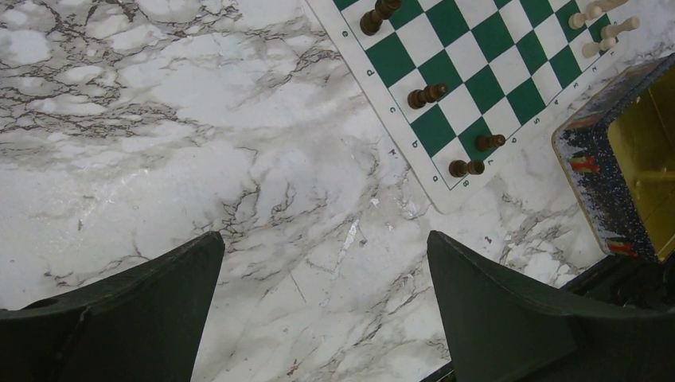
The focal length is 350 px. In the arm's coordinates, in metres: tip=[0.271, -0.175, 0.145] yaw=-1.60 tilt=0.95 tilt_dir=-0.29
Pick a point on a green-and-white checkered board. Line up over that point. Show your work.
Green-and-white checkered board: pixel (490, 47)
Going straight down, the gripper lands at: (274, 224)
Gap right in the image ~ 0.210 m
Gap up in the image ~ 0.170 m
Image right, in the arm's axes = (cos(yaw), sin(yaw)) = (cos(-1.60), sin(-1.60)) = (-0.029, -1.000)
Image up, in the arm's axes = (-sin(yaw), cos(yaw)) = (1.000, -0.029)
Move = gap right * image right + gap up * image up = 0.210 * (-0.029, -1.000) + 0.170 * (1.000, -0.029) = (0.164, -0.215) m
Target = tip + move = (0.271, -0.175) + (0.164, -0.215) = (0.435, -0.390) m
Distance to move = sqrt(0.164**2 + (-0.215)**2) = 0.270 m
Already lined up (within 0.02 m)? 0.270 >= 0.02, so no
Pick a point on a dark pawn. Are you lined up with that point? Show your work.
Dark pawn: pixel (420, 97)
Going straight down, the gripper lands at: (274, 224)
Gap right in the image ~ 0.121 m
Gap up in the image ~ 0.107 m
Image right, in the arm's axes = (cos(yaw), sin(yaw)) = (cos(-1.60), sin(-1.60)) = (-0.029, -1.000)
Image up, in the arm's axes = (-sin(yaw), cos(yaw)) = (1.000, -0.029)
Move = gap right * image right + gap up * image up = 0.121 * (-0.029, -1.000) + 0.107 * (1.000, -0.029) = (0.103, -0.124) m
Target = tip + move = (0.271, -0.175) + (0.103, -0.124) = (0.374, -0.299) m
Distance to move = sqrt(0.103**2 + (-0.124)**2) = 0.161 m
Lined up (within 0.02 m)? 0.161 >= 0.02, so no
